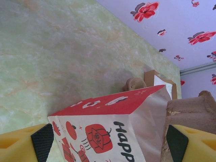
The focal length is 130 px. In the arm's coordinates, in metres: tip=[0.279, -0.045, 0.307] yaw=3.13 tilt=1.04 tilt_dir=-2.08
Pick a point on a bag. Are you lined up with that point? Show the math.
Bag: at (111, 135)
Spot straight below the gripper: (31, 125)
Error right in the image ≈ 0.049 m
Error up in the image ≈ -0.011 m
Image right, in the arm's axes = (cos(yaw), sin(yaw)) = (cos(3.13), sin(3.13)) = (-1.000, 0.012)
Image up, in the arm's axes = (-sin(yaw), cos(yaw)) = (-0.012, -1.000)
Move = error right · image right + error up · image up = 0.049 · (-1.000, 0.012) + (-0.011) · (-0.012, -1.000) = (-0.049, 0.012) m
Target = tip + move = (0.279, -0.045) + (-0.049, 0.012) = (0.230, -0.033) m
Length of the move = √((-0.049)² + 0.012²) = 0.050 m
Lined up (within 0.02 m)? 0.050 ≥ 0.02, so no
